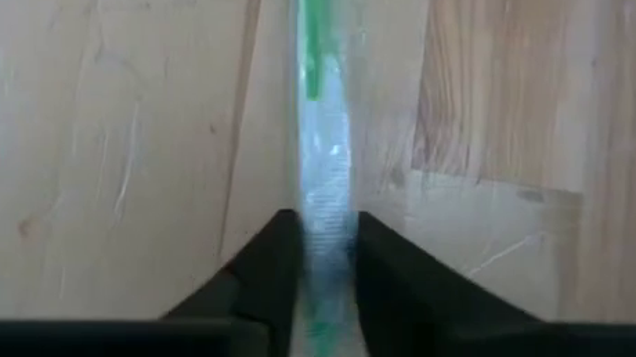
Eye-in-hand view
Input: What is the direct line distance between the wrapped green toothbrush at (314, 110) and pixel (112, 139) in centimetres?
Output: 4.8 cm
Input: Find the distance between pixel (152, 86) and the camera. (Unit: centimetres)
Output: 10.2 cm
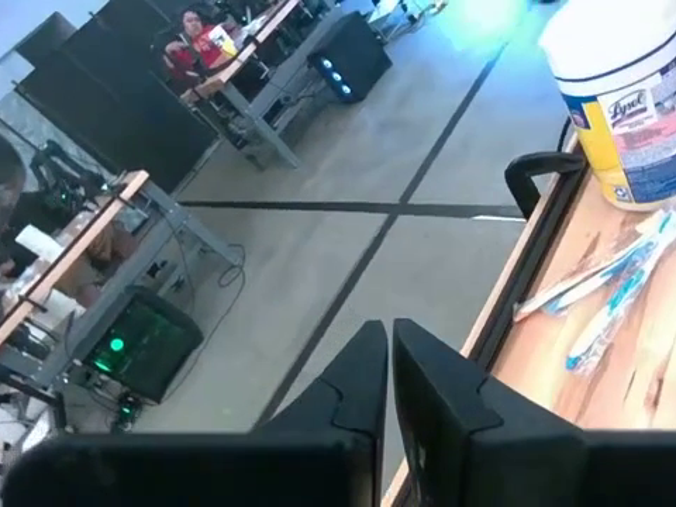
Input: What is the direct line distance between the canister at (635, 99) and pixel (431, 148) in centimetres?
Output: 226.9 cm
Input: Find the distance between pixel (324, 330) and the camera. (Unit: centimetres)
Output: 216.6 cm
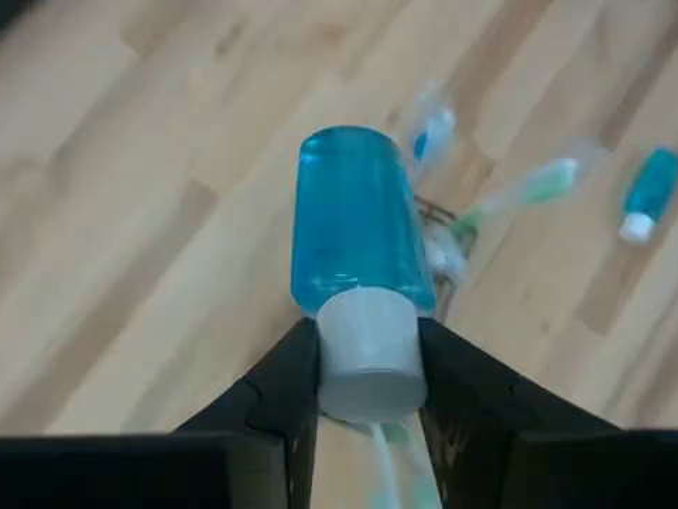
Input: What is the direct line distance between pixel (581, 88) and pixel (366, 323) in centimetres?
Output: 45.5 cm
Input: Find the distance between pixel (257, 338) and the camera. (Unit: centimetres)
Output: 37.8 cm
